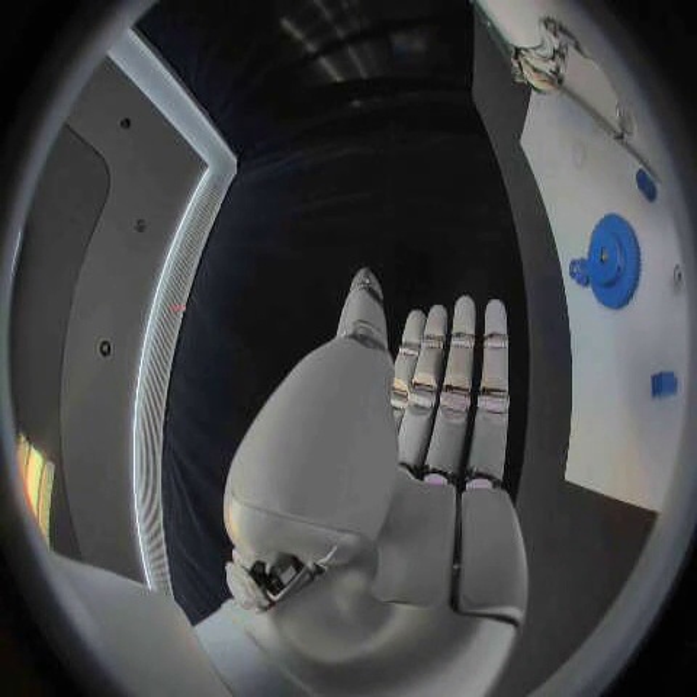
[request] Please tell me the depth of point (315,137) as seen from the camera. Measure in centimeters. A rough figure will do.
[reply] 101cm
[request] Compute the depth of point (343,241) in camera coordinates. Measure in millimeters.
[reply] 733mm
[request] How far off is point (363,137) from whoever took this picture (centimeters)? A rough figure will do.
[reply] 85cm
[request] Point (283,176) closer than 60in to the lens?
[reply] Yes
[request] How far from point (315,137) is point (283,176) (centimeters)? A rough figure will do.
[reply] 33cm
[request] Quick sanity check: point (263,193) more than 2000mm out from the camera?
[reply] No
